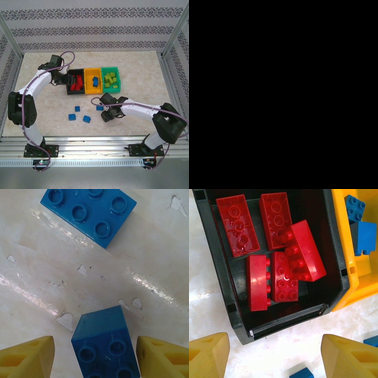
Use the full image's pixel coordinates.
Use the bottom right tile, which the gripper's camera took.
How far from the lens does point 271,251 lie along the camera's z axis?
209 mm

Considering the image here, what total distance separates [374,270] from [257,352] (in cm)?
22.4

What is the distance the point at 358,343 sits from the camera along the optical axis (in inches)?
3.07

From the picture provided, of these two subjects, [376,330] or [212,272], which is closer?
[212,272]

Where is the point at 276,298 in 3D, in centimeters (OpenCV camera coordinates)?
(-0.9, 1.9, 19.5)

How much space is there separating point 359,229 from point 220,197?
0.596 feet

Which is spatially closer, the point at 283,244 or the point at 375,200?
the point at 283,244

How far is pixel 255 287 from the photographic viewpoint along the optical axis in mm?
173

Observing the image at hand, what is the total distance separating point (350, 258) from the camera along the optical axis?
0.157 m

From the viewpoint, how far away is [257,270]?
17.3 centimetres

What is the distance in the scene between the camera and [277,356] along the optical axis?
0.733 feet

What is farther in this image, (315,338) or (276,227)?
(315,338)

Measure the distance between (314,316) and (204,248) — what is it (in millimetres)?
162

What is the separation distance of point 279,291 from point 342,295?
7.3 cm

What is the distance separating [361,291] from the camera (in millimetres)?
210

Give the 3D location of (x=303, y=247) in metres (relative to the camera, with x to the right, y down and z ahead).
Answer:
(0.021, -0.038, 0.163)

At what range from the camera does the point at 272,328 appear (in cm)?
18.2
